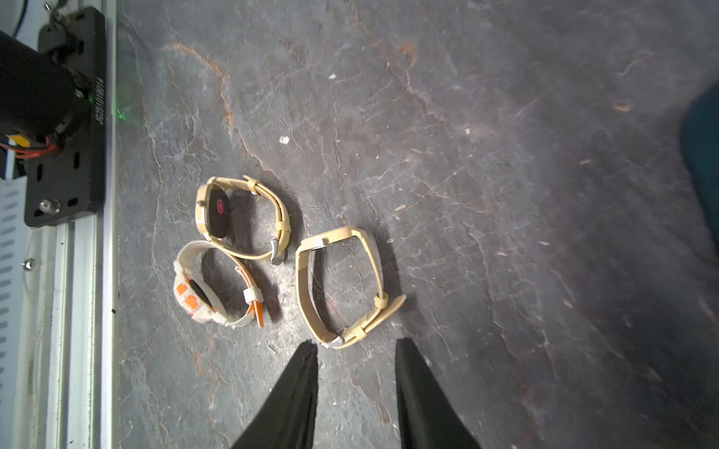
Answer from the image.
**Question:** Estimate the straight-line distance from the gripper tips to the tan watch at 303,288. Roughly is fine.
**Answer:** About 3 inches.

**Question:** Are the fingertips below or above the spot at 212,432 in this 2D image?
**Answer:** Above.

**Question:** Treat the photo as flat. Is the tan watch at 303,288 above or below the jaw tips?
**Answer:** Above.

